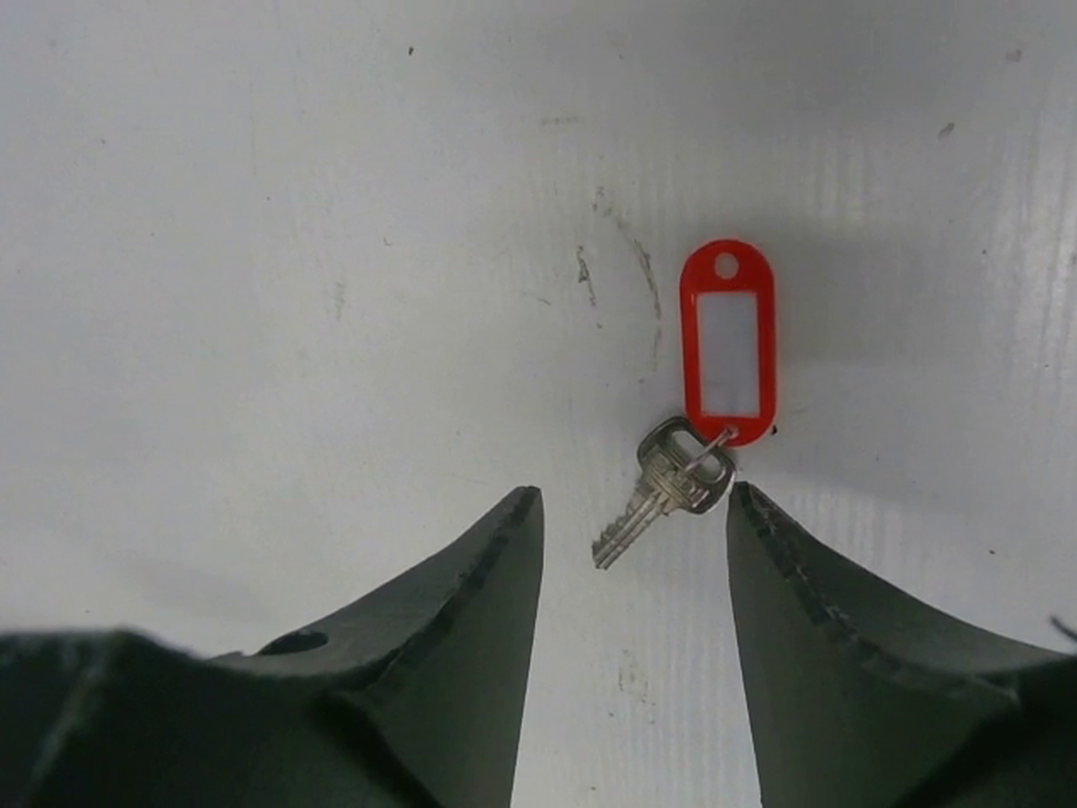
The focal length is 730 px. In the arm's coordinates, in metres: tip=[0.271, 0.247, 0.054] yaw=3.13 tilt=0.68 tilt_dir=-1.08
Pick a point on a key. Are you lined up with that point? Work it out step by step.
Key: at (685, 478)
Going straight down, the gripper lands at: (689, 441)
Gap right in the picture ≈ 0.000 m
Gap up in the picture ≈ -0.010 m
Picture right, in the arm's axes = (cos(yaw), sin(yaw)) = (cos(3.13), sin(3.13)) = (-1.000, 0.012)
Picture up, in the arm's axes = (-sin(yaw), cos(yaw)) = (-0.012, -1.000)
Move = gap right · picture right + gap up · picture up = 0.000 · (-1.000, 0.012) + (-0.010) · (-0.012, -1.000) = (0.000, 0.010) m
Goal = tip + move = (0.271, 0.247) + (0.000, 0.010) = (0.271, 0.257) m
Distance to move = √(0.000² + 0.010²) = 0.010 m
Lined up (within 0.02 m)? 0.010 < 0.02, so yes
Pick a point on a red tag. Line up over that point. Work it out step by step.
Red tag: at (726, 281)
Going straight down, the gripper lands at: (689, 441)
Gap right in the picture ≈ 0.009 m
Gap up in the picture ≈ 0.040 m
Picture right, in the arm's axes = (cos(yaw), sin(yaw)) = (cos(3.13), sin(3.13)) = (-1.000, 0.012)
Picture up, in the arm's axes = (-sin(yaw), cos(yaw)) = (-0.012, -1.000)
Move = gap right · picture right + gap up · picture up = 0.009 · (-1.000, 0.012) + 0.040 · (-0.012, -1.000) = (-0.009, -0.040) m
Goal = tip + move = (0.271, 0.247) + (-0.009, -0.040) = (0.262, 0.207) m
Distance to move = √((-0.009)² + (-0.040)²) = 0.041 m
Lined up before moving (within 0.02 m)? 0.041 ≥ 0.02, so no
